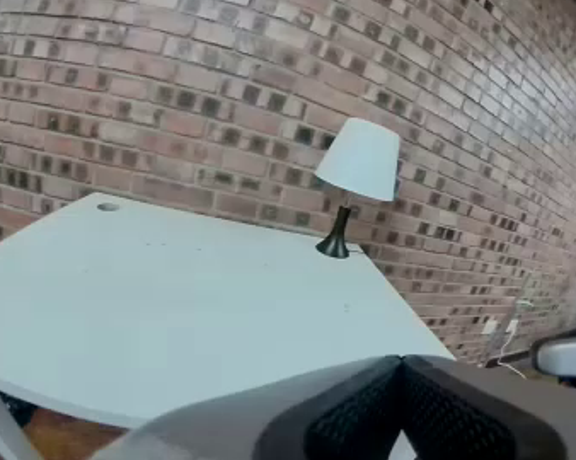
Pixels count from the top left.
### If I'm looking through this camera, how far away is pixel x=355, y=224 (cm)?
about 82.6 centimetres

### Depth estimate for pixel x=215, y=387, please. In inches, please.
about 10.8 inches

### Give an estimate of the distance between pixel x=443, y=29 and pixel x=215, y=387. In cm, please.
about 106.1 centimetres

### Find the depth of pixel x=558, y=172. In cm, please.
about 79.9 centimetres

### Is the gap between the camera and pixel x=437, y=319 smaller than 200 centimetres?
yes

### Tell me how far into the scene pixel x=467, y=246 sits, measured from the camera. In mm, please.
about 892 millimetres

